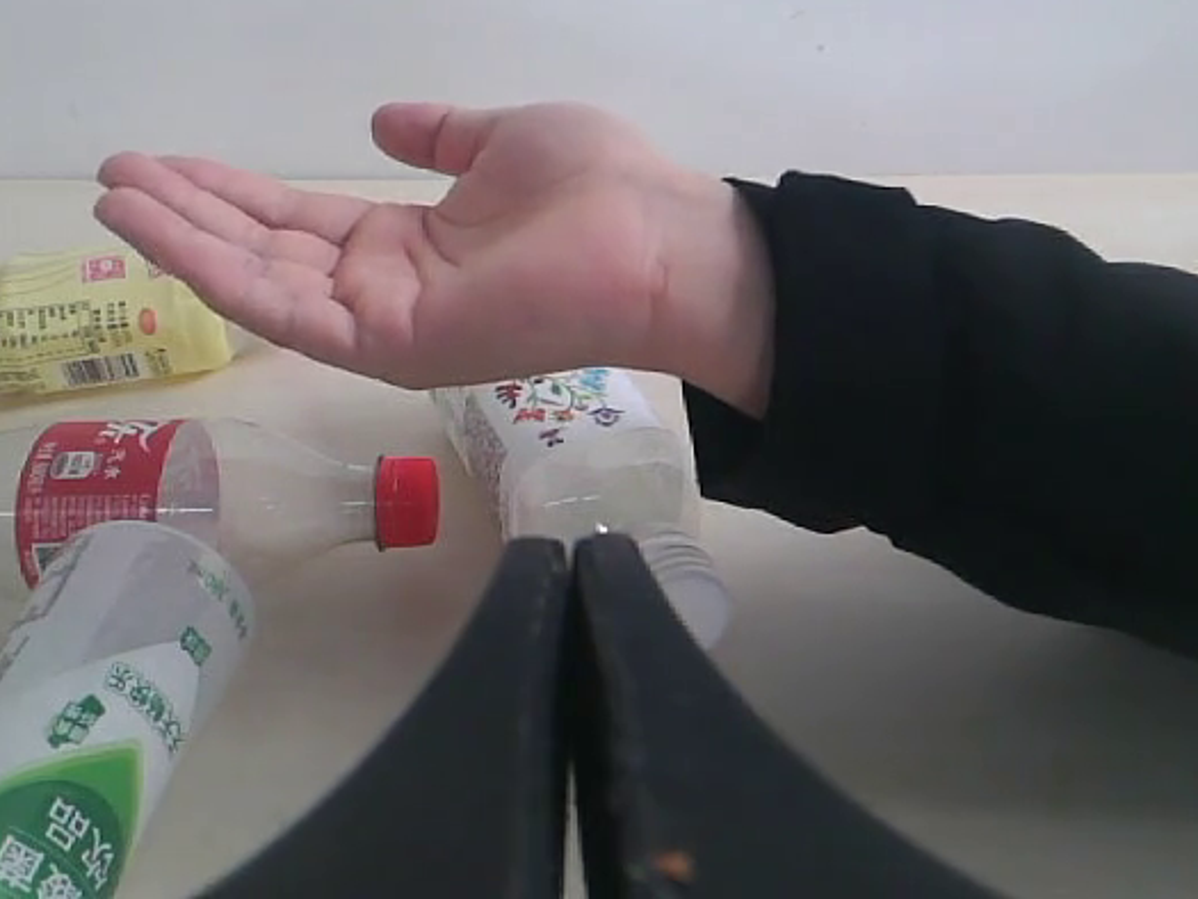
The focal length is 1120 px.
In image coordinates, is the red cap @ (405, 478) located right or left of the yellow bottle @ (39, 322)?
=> Right
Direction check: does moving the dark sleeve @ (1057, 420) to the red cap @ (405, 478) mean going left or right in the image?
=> Left
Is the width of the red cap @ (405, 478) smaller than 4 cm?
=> Yes
